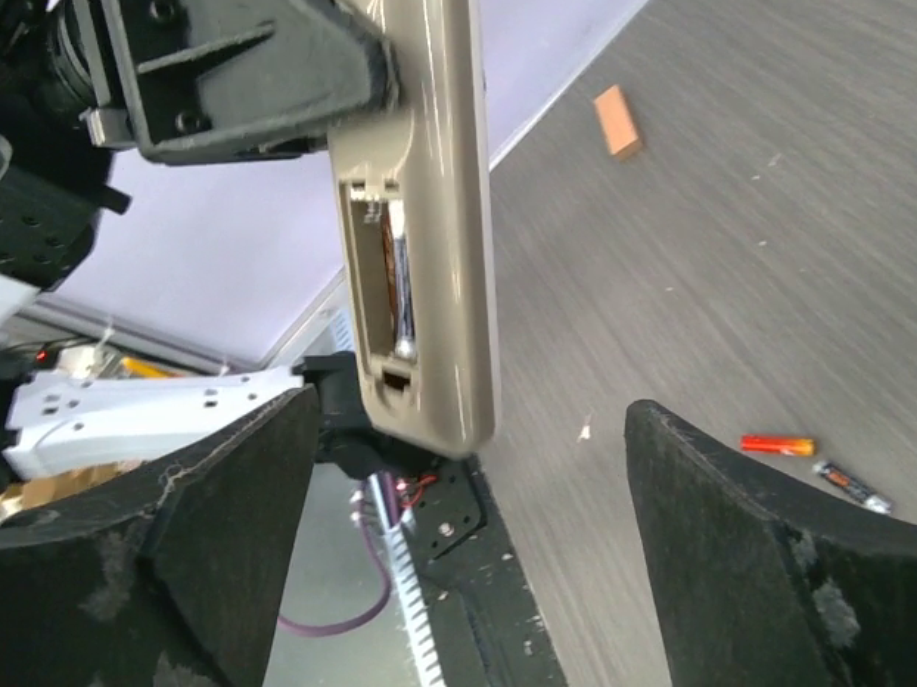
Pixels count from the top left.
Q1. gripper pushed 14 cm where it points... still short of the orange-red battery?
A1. No.

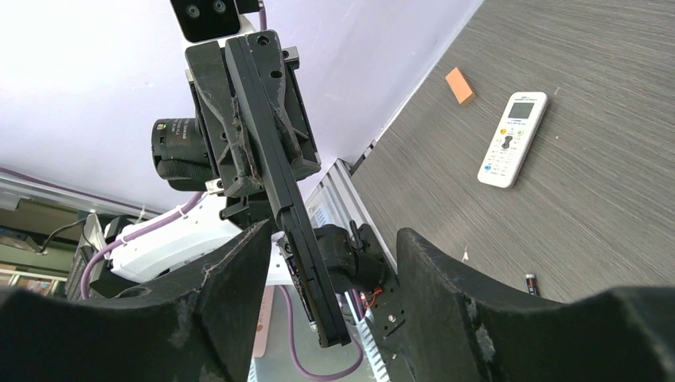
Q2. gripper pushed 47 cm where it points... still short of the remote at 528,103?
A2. No.

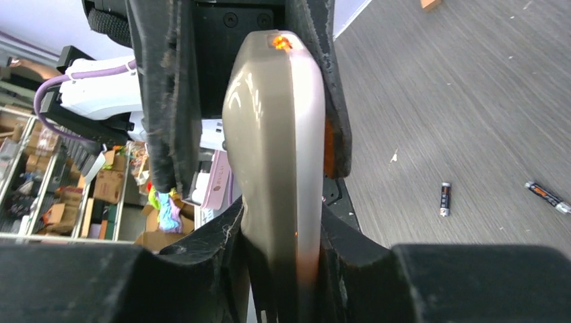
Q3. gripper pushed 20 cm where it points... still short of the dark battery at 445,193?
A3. No.

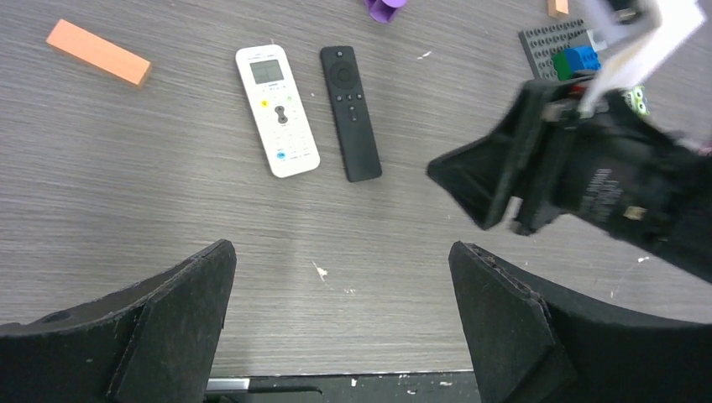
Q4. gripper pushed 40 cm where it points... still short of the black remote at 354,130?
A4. No.

